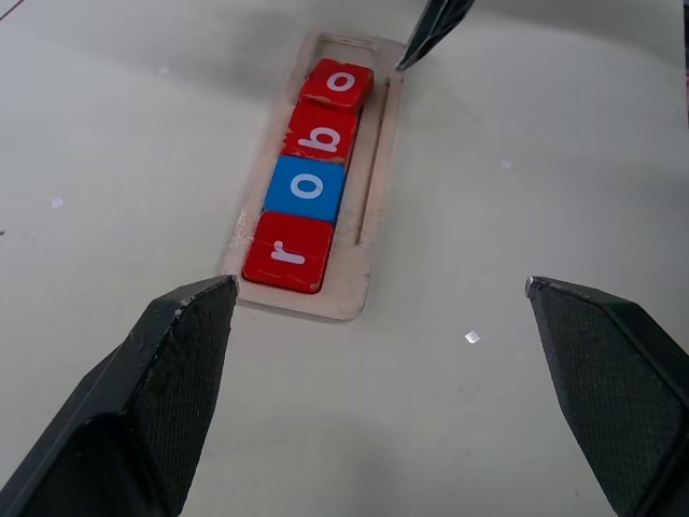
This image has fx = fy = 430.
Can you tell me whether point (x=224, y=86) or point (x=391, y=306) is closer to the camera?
point (x=391, y=306)
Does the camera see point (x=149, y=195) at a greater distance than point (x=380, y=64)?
No
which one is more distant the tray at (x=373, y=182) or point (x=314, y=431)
tray at (x=373, y=182)
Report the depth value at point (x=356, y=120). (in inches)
8
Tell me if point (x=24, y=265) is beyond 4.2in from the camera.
Yes
